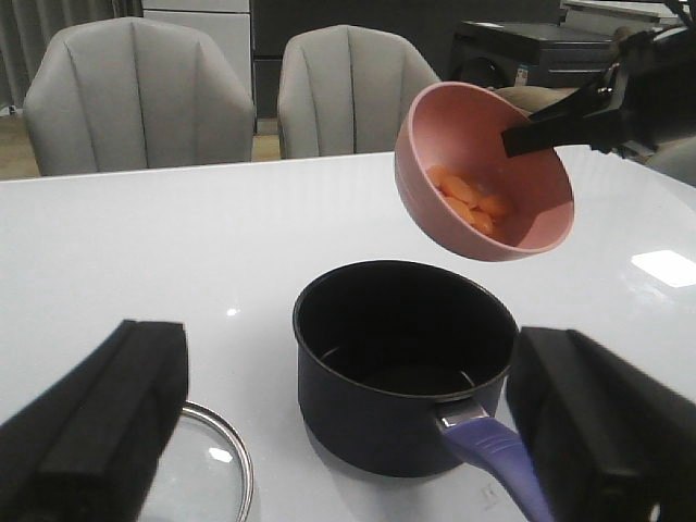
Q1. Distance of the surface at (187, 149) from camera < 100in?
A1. Yes

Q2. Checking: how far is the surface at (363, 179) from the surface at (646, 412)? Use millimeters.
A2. About 817mm.

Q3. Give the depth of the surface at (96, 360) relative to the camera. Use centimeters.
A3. About 9.2cm from the camera.

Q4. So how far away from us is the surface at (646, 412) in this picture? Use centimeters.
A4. Around 7.5cm.

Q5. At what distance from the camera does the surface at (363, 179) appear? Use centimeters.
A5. 88.4cm from the camera.

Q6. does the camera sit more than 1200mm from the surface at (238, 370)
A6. No

